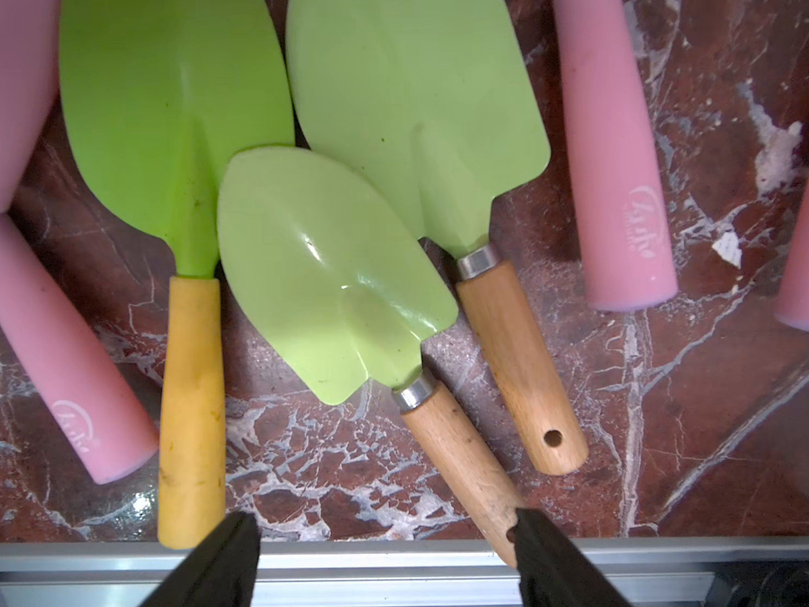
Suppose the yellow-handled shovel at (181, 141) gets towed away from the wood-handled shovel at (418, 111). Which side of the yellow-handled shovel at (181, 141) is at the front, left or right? Left.
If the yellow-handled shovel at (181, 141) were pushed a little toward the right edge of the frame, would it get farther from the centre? No.
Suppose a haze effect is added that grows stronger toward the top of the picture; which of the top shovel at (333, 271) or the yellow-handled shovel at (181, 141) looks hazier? The yellow-handled shovel.
